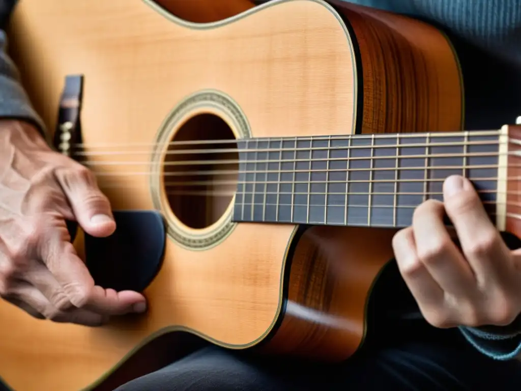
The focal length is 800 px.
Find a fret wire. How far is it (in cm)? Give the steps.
Location: (395, 183)
Endpoints: (394, 225), (398, 135)
Size in pixels = √((398 - 394)² + (225 - 135)²) = 90 px
True size ≈ 6.2 cm
Distance from the camera = focal length · true size / size in pixels = 800 · 6.2 / 90 = 55.1 cm
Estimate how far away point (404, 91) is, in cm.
61.0
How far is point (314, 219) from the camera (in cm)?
58.4
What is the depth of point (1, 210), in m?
0.67
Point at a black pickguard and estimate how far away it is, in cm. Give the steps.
Location: (127, 251)
Endpoints: (96, 283), (161, 215)
Size in pixels = √((161 - 96)² + (283 - 215)²) = 94 px
True size ≈ 8.2 cm
Distance from the camera = focal length · true size / size in pixels = 800 · 8.2 / 94 = 69.8 cm
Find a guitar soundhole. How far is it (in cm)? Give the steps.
Location: (201, 171)
Endpoints: (195, 228), (207, 113)
Size in pixels = √((207 - 195)² + (228 - 113)²) = 116 px
True size ≈ 10.5 cm
Distance from the camera = focal length · true size / size in pixels = 800 · 10.5 / 116 = 72.4 cm
